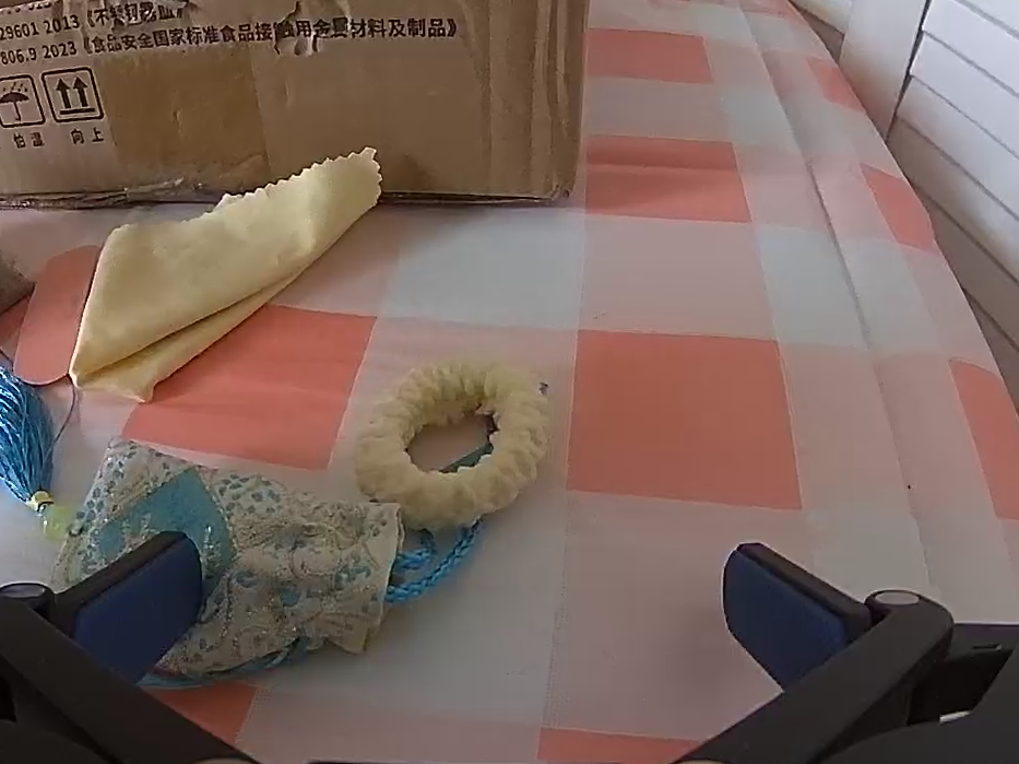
Can I get the width of the cream scrunchie, in cm? Number only.
Answer:
4.2
Measure how far the cream scrunchie near column 440, row 392 and the cream cloth near column 167, row 284 are from each other. (in cm) Number only.
Answer:
8.7
Can you tell me which is farther away, the cream scrunchie or the cardboard box?
Answer:
cardboard box
